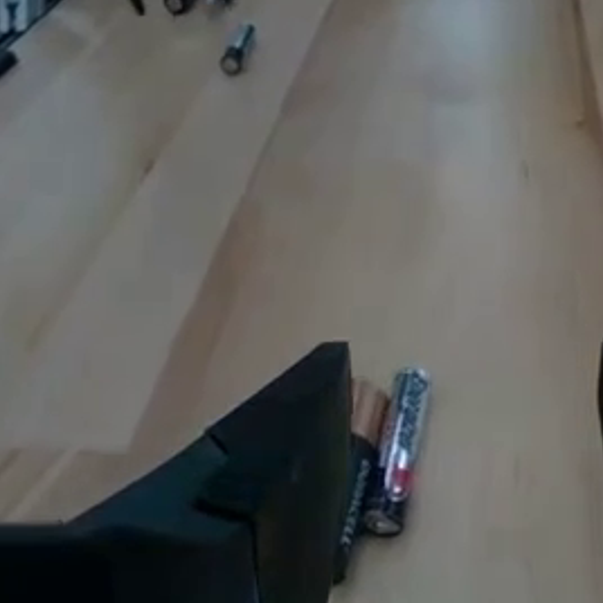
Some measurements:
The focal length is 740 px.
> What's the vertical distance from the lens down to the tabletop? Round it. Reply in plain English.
The camera is 6 inches above the tabletop.
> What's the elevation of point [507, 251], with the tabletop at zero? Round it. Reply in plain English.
Measured up from the tabletop, point [507, 251] is at 0 inches.
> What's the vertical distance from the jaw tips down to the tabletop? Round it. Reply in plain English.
The tool tip's height over the tabletop is 3 inches.
